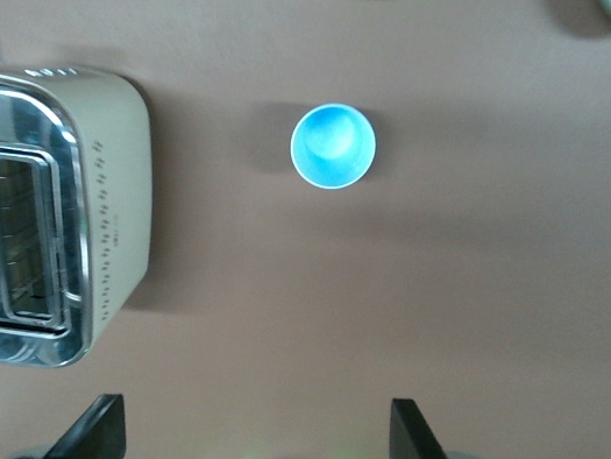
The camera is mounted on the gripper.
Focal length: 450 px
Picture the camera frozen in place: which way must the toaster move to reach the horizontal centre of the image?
right
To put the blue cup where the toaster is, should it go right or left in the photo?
left
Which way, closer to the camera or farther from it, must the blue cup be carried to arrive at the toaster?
closer
